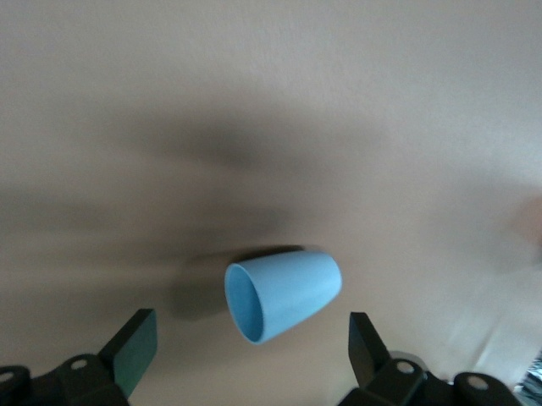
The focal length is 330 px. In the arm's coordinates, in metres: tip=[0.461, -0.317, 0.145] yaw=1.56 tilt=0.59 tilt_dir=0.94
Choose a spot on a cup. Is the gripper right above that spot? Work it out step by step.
Cup: at (283, 292)
Spot straight below the gripper: (178, 218)
Offset right in the picture ≈ 0.070 m
Offset up in the picture ≈ -0.065 m
Picture right, in the arm's axes = (cos(yaw), sin(yaw)) = (cos(1.56), sin(1.56)) = (0.011, 1.000)
Picture up, in the arm's axes = (-sin(yaw), cos(yaw)) = (-1.000, 0.011)
Move = offset right * picture right + offset up * picture up = 0.070 * (0.011, 1.000) + (-0.065) * (-1.000, 0.011) = (0.066, 0.069) m
New position = tip + move = (0.461, -0.317) + (0.066, 0.069) = (0.527, -0.248) m
Length of the move = sqrt(0.066^2 + 0.069^2) = 0.095 m
Lined up (within 0.02 m)? 0.095 >= 0.02, so no
